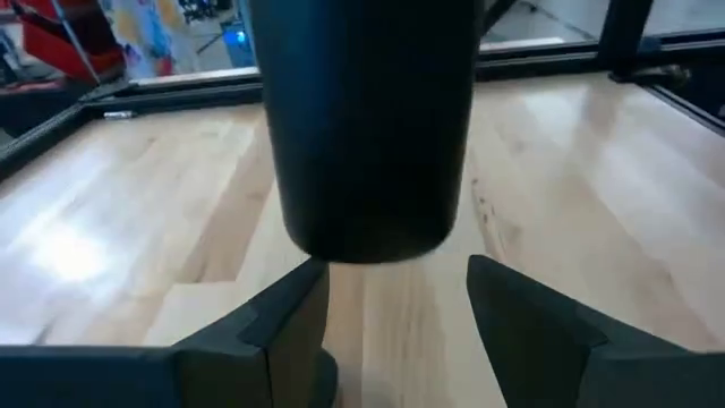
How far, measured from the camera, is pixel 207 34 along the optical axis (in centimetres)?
306.7

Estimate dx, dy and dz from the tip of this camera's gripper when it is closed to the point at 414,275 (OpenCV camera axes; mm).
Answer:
(21, 24, 124)

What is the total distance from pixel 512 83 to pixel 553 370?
0.471 m

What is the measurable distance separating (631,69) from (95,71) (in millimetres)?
2730

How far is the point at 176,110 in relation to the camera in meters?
0.519

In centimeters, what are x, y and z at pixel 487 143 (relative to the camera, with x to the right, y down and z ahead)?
(11.8, -6.2, 35.4)

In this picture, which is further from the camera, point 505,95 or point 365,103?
point 505,95

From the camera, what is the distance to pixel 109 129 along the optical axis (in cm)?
49.2

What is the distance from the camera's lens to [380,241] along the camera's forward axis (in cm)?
8.1

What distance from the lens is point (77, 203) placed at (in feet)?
1.143

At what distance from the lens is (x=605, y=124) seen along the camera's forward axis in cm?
36.1

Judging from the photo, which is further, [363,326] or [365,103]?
[363,326]

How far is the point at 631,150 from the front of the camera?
1.049 ft

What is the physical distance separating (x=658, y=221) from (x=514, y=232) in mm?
97

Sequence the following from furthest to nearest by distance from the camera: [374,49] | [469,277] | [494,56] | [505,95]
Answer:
[494,56] → [505,95] → [469,277] → [374,49]

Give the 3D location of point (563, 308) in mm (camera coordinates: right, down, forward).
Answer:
(38, 20, 71)

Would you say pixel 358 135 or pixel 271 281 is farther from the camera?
pixel 271 281

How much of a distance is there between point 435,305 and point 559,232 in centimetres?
10.6

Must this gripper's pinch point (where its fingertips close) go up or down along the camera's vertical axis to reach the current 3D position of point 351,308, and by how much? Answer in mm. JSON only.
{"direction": "down", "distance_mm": 41}

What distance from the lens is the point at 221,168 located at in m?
0.371

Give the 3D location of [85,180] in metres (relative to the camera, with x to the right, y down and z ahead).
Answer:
(-0.295, -0.028, 0.383)

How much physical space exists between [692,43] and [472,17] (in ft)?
1.913

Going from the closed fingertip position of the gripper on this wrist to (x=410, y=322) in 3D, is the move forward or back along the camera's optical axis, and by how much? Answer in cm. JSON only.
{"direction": "forward", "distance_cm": 9.6}

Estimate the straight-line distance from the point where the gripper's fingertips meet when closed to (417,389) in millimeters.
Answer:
97

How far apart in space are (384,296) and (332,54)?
0.180 m

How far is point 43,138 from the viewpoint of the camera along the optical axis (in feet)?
1.501

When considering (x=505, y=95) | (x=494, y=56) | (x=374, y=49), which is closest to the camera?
(x=374, y=49)
